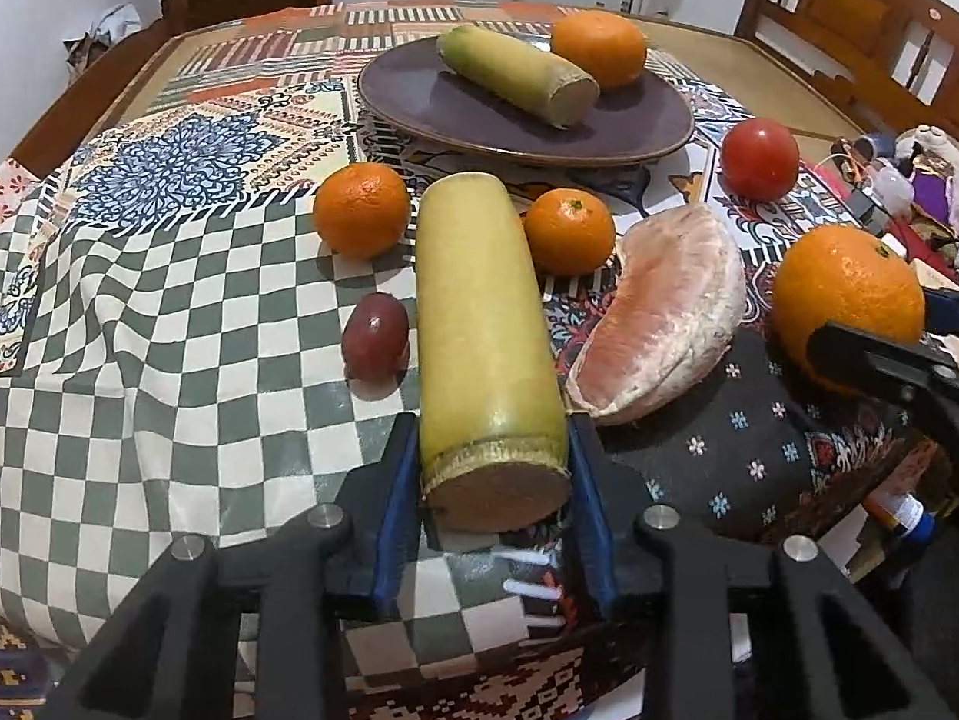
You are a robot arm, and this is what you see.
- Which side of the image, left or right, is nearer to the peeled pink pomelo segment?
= right
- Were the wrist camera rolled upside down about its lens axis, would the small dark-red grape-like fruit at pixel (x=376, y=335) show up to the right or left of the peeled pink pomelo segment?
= right
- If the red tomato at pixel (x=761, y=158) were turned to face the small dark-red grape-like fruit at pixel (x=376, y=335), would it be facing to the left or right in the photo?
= left
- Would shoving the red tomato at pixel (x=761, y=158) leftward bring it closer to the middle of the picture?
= yes
